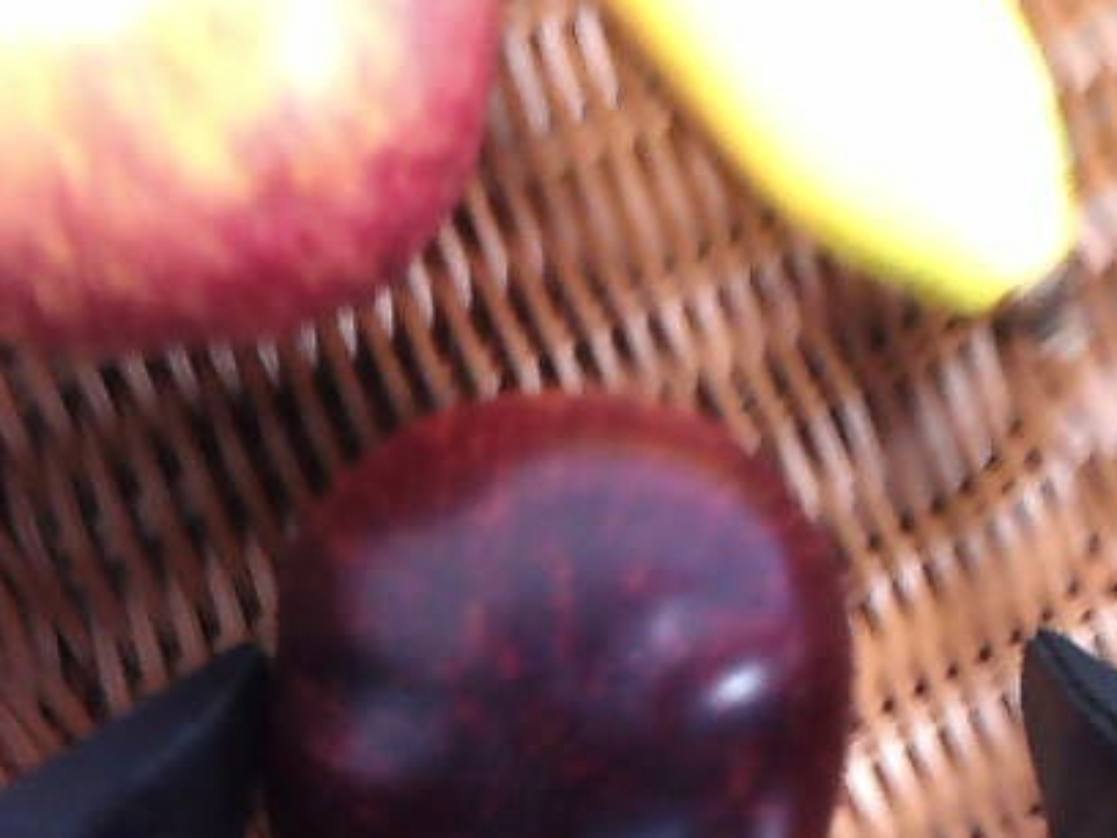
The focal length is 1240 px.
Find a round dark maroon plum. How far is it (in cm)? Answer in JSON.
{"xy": [559, 694], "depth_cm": 10.1}
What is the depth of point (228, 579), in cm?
15.9
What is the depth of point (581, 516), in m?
0.11
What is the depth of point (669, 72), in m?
0.15
